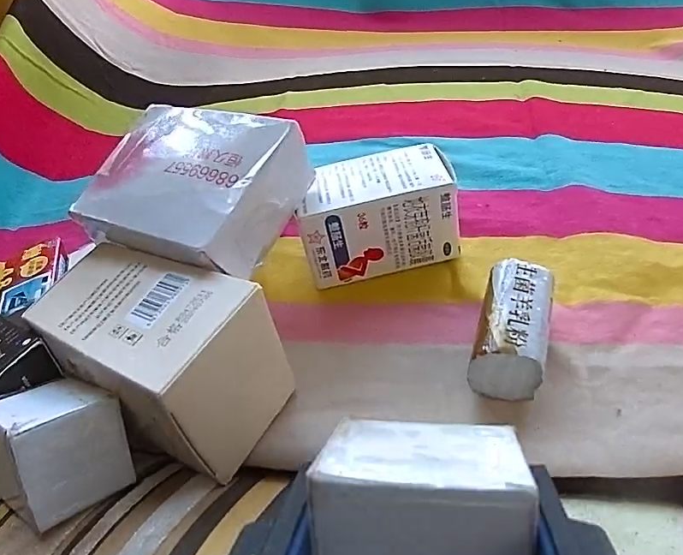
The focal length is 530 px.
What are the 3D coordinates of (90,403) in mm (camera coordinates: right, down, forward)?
(-82, 38, 153)

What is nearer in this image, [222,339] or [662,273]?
[222,339]

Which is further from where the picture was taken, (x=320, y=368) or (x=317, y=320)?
(x=317, y=320)

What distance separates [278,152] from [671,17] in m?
0.54

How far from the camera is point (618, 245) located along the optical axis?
22.7 cm

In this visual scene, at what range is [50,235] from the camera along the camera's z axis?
0.34 metres

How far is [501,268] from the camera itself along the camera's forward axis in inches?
7.44

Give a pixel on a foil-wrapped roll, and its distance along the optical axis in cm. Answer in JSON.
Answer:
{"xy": [510, 327], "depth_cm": 16.7}

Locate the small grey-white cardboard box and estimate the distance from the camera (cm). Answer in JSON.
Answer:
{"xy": [424, 522], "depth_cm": 9.0}

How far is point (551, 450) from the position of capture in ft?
0.52

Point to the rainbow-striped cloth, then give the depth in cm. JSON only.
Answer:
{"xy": [674, 166], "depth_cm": 27.4}

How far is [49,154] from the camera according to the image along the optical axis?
16.61 inches

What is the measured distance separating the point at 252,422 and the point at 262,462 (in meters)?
0.02

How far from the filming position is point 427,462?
0.327 ft

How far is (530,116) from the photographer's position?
1.128ft

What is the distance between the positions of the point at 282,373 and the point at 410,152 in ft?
0.38

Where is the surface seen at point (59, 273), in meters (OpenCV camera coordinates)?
(-0.155, -0.006, 0.258)

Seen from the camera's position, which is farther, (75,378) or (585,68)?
(585,68)

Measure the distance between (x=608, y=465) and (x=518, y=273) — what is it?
7.6cm

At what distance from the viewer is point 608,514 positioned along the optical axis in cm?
13.5
